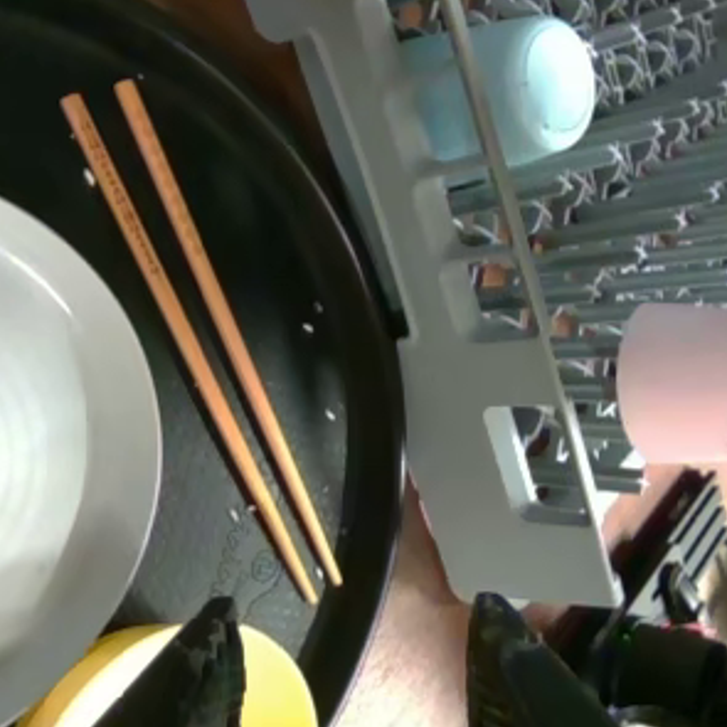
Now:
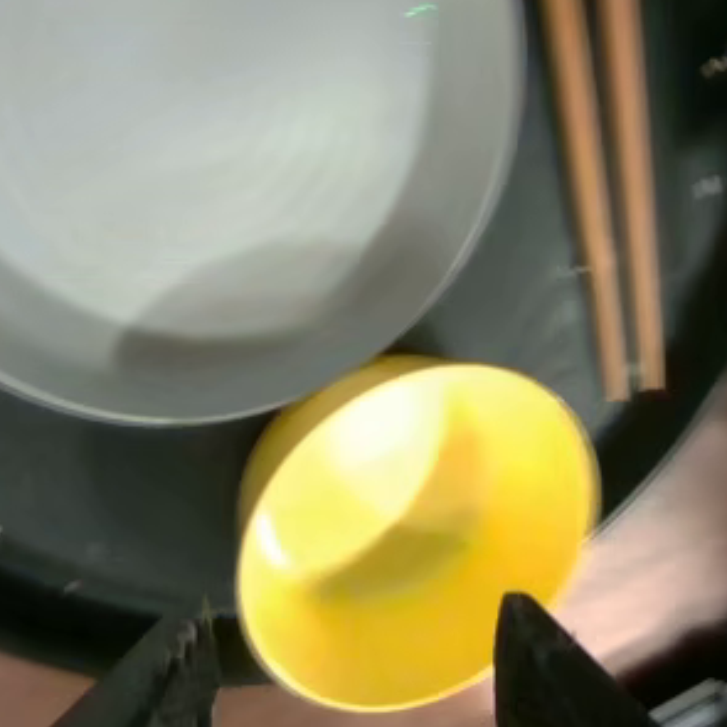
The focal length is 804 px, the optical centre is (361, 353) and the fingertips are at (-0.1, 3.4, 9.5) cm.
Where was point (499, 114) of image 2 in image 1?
[147, 416]
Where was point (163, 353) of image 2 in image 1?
out of view
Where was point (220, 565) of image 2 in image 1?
out of view
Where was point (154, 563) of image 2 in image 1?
out of view
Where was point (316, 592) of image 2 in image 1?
out of view
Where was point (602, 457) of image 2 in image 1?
[311, 669]
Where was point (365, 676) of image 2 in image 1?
out of view
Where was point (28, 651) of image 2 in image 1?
out of view
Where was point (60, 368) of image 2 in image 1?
out of view
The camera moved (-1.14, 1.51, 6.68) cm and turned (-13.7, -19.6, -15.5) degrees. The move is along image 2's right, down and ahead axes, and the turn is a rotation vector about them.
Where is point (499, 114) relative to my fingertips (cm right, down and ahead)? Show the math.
Match in image 1: (147, 416)
Lens distortion: small
With the camera's turn undone = (147, 416) rotated by (13.7, 19.6, 15.5) degrees = (441, 202)
Shift in y = 202 - 114 = 88 px
Pixels from centre = 202 - 353 = -151 px
Depth = (focal length × move down - pixels from centre × move ahead) / shift = (804 × 1.51 - (-151) × 6.68) / 88 = (1214.04 - (-1008.68)) / 88 = 2222.72 / 88 = 25.3 cm
Right of the camera = (x - centre x) × depth / focal length = (499 - 361) × 25.3 / 804 = 4.3 cm
Down from the camera = (y - centre y) × depth / focal length = (114 - 353) × 25.3 / 804 = -7.5 cm
Offset = (right, down, depth) - fingertips = (4.3, -7.5, 25.3) - (-0.1, 3.4, 9.5) = (4.4, -10.9, 15.8) cm
Between the fingers? no
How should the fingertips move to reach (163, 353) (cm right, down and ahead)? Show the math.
Match in image 1: out of view, so can't triangulate
Estimated depth ≈ 24.5 cm
Right of the camera = (x - centre x) × depth / focal length = (163 - 361) × 24.5 / 804 = -6.0 cm
Down from the camera = (y - centre y) × depth / focal length = (353 - 353) × 24.5 / 804 = 0.0 cm
Offset = (right, down, depth) - fingertips = (-6.0, 0.0, 24.5) - (-0.1, 3.4, 9.5) = (-5.9, -3.4, 15.0) cm
Between the fingers? no
